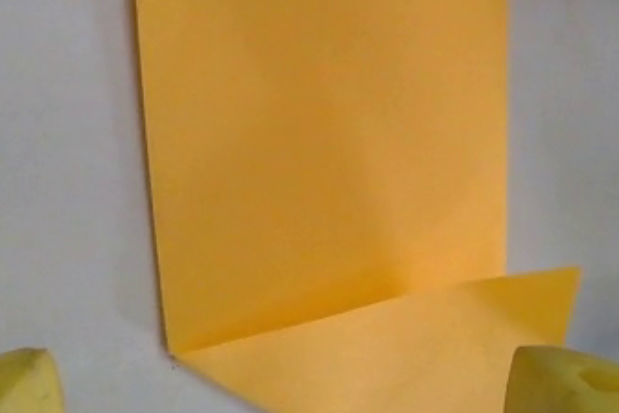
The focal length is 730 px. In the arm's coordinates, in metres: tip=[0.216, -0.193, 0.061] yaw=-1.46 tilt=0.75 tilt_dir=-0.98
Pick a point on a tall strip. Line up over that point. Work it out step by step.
Tall strip: pixel (317, 82)
Spot straight below the gripper: (114, 285)
Gap right in the image ≈ 0.048 m
Gap up in the image ≈ 0.034 m
Image right, in the arm's axes = (cos(yaw), sin(yaw)) = (cos(-1.46), sin(-1.46)) = (0.111, -0.994)
Image up, in the arm's axes = (-sin(yaw), cos(yaw)) = (0.994, 0.111)
Move = gap right × image right + gap up × image up = 0.048 × (0.111, -0.994) + 0.034 × (0.994, 0.111) = (0.039, -0.044) m
Goal = tip + move = (0.216, -0.193) + (0.039, -0.044) = (0.255, -0.237) m
Length of the move = √(0.039² + (-0.044)²) = 0.059 m
Lined up before moving (within 0.02 m)? 0.059 ≥ 0.02, so no
